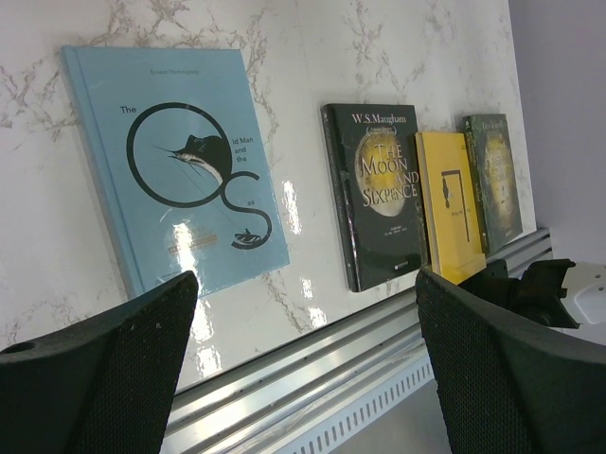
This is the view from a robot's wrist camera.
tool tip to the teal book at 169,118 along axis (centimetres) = 19.0
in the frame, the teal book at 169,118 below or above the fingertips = above
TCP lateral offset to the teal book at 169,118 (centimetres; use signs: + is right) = -11.6
